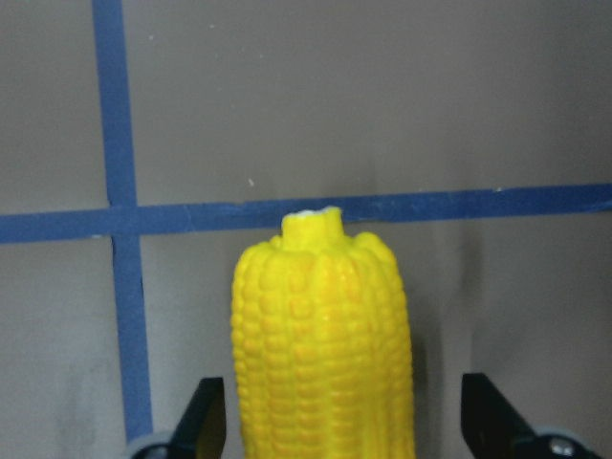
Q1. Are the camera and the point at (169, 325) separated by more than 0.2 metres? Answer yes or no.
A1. no

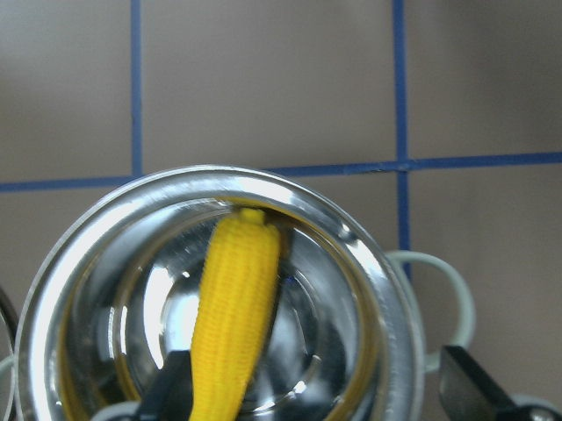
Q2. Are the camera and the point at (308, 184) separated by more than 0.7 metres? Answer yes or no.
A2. no

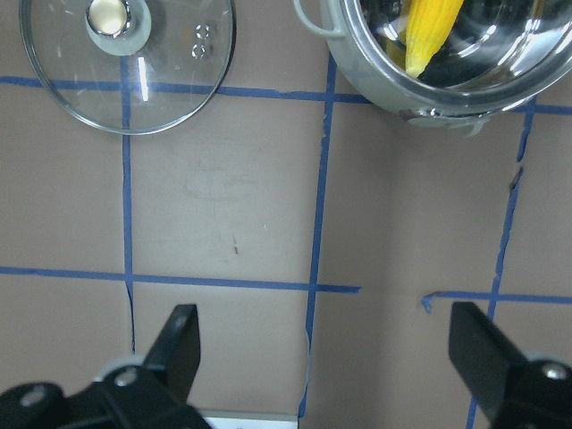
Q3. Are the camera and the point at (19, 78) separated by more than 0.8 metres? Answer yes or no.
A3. no

